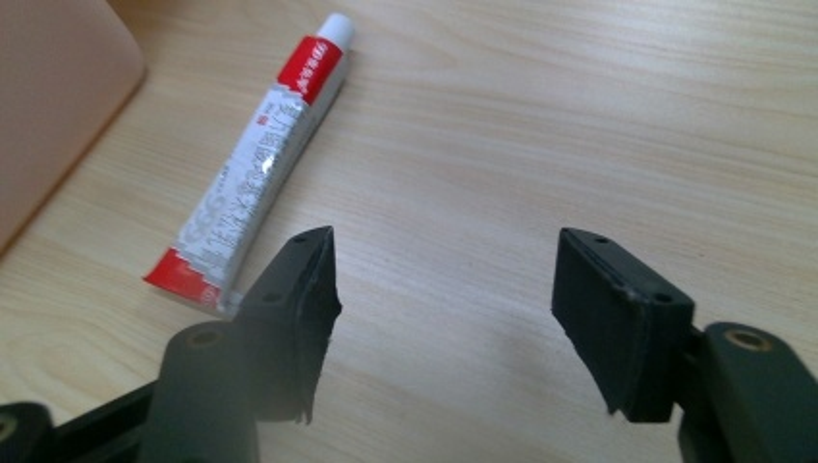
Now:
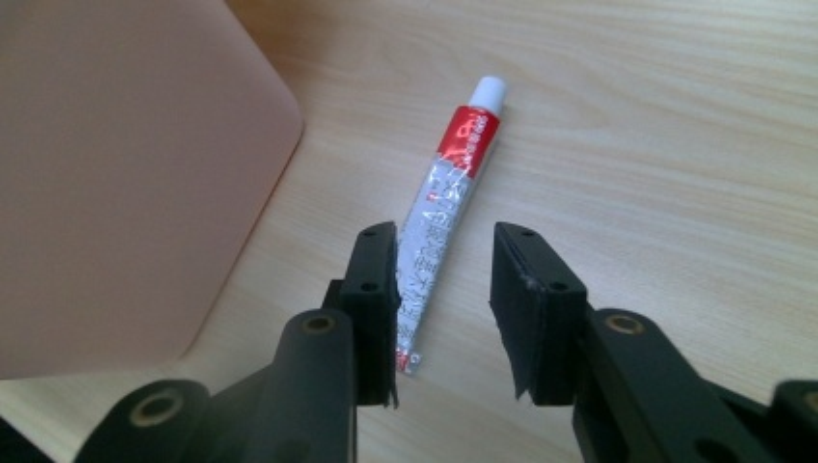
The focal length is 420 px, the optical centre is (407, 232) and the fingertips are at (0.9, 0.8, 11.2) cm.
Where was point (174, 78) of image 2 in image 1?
out of view
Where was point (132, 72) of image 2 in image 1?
out of view
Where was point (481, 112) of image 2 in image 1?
[322, 41]
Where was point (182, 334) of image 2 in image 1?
out of view
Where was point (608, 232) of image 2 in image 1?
[453, 161]
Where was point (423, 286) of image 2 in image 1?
[243, 210]
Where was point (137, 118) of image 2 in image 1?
out of view
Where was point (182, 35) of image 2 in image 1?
out of view
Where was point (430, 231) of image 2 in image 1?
[257, 154]
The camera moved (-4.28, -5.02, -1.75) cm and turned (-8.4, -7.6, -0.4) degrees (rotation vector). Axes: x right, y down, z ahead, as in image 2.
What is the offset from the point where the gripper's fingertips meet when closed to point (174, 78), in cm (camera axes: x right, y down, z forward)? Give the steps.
In image 1: out of view, so can't triangulate
Depth by eye ~ 13.6 cm
Right of the camera = (x - centre x) * depth / focal length = (174 - 407) * 13.6 / 420 = -7.5 cm
Down from the camera = (y - centre y) * depth / focal length = (78 - 232) * 13.6 / 420 = -5.0 cm
From the fingertips = (right, down, depth) - fingertips = (-7.5, -5.0, 13.6) - (0.9, 0.8, 11.2) = (-8.4, -5.8, 2.4) cm
Between the fingers? no
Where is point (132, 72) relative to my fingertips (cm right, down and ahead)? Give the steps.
In image 1: out of view, so can't triangulate
Depth by eye ~ 12.3 cm
Right of the camera = (x - centre x) * depth / focal length = (132 - 407) * 12.3 / 420 = -8.1 cm
Down from the camera = (y - centre y) * depth / focal length = (72 - 232) * 12.3 / 420 = -4.7 cm
From the fingertips = (right, down, depth) - fingertips = (-8.1, -4.7, 12.3) - (0.9, 0.8, 11.2) = (-9.0, -5.5, 1.1) cm
Between the fingers? no
